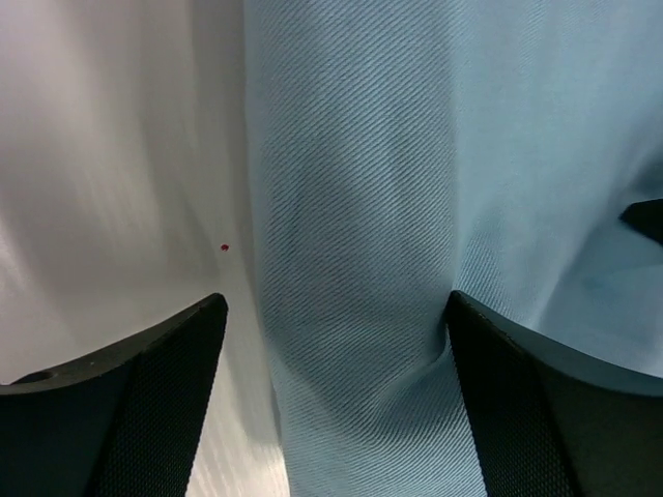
distance camera to the surface at (382, 389): 5.1 inches
less depth (the surface at (410, 19) vs the surface at (221, 314)): the surface at (410, 19)
the surface at (351, 71) depth (from camera): 4.1 inches
distance from camera to the surface at (513, 389): 3.6 inches
closer to camera (the surface at (235, 193) vs the surface at (371, 59)): the surface at (371, 59)
range the surface at (410, 19) to the surface at (513, 389): 3.8 inches
